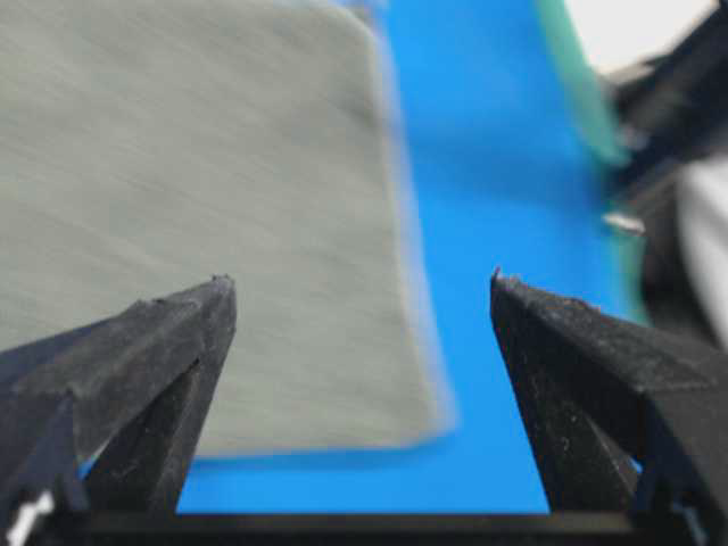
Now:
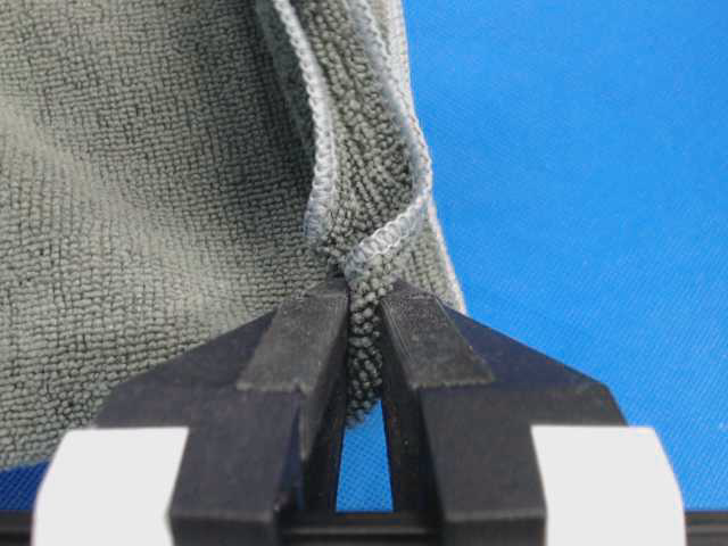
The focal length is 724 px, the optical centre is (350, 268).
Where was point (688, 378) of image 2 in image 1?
[490, 490]
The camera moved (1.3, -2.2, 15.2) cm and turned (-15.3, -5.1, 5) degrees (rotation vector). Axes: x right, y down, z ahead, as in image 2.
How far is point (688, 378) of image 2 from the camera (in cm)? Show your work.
Match in image 1: (490, 490)
Lens distortion: small
Corrected for the turn = (490, 490) rotated by (15.3, 5.1, -5) degrees = (561, 277)
Parallax in x = 561 - 688 = -127 px
Pixels from centre = 561 - 350 = 211 px
Depth = (focal length * move right - pixels from centre * move ahead) / parallax = (724 * 1.3 - 211 * 15.2) / (-127) = (941.2 - 3207.2) / (-127) = -2266 / (-127) = 17.8 cm
